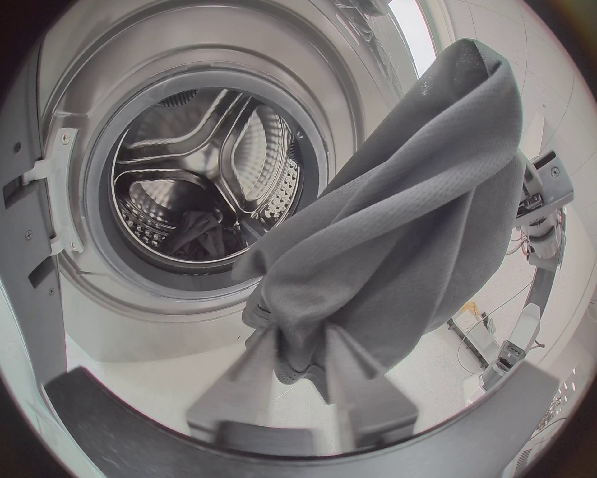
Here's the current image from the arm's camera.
### If I'm looking through this camera, how far away is point x=228, y=269? (Unit: m) Return JSON.
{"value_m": 0.311}

### Point x=243, y=110 nearer to the lens than point x=254, y=151? Return JSON.
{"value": true}

### How far into the scene is point x=255, y=180, counting from the camera? (Unit: m) Return JSON.
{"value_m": 0.492}

### Report the depth value at point x=197, y=314. (Unit: m) Return JSON.
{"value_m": 0.262}

### Next, the distance between point x=228, y=269 and point x=254, y=151. (Unit: m) Return JSON.
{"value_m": 0.335}

### Of point x=252, y=208 and point x=227, y=302, which sits deeper in the scene? Return JSON.
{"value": "point x=252, y=208"}

